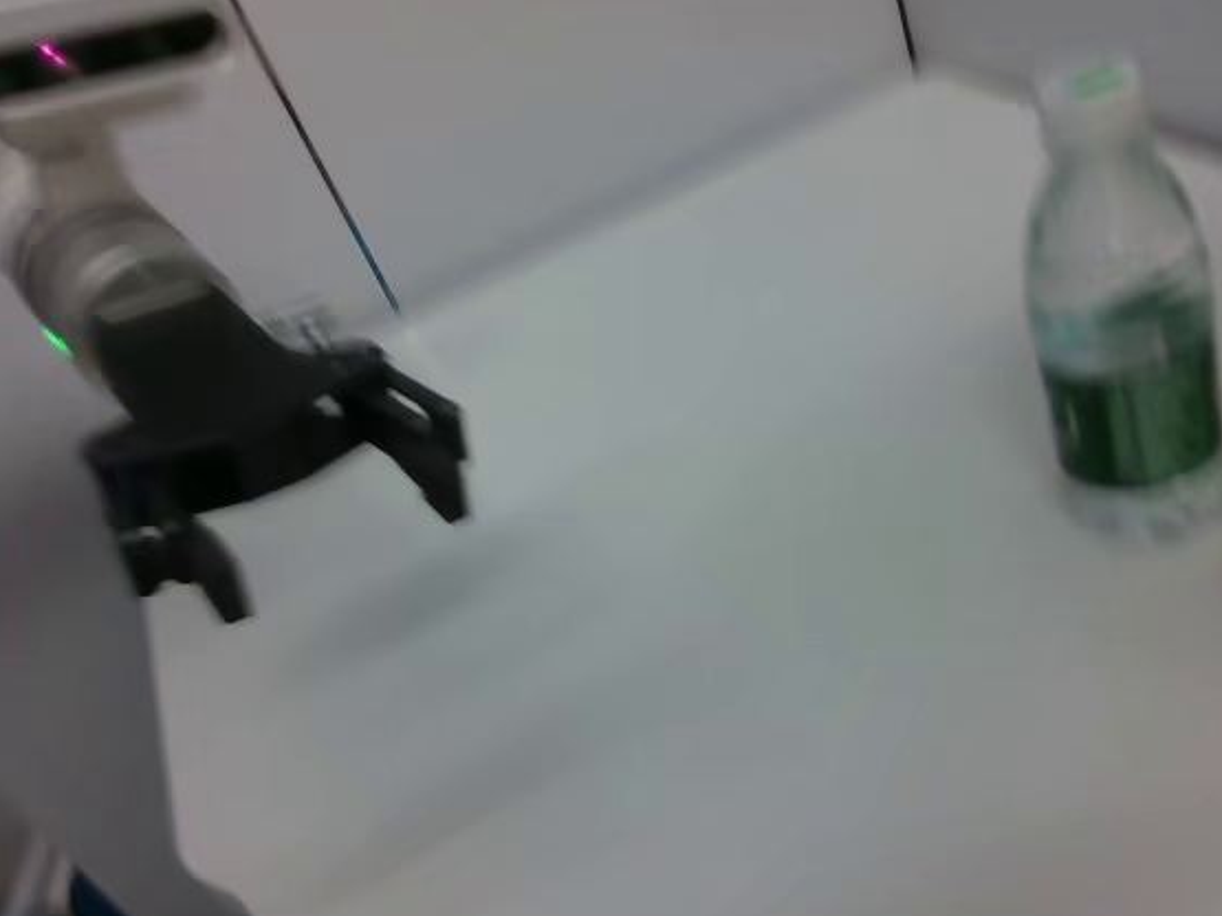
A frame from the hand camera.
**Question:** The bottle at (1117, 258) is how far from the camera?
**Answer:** 43.0 centimeters

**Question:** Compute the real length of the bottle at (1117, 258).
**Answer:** 17.3 centimeters

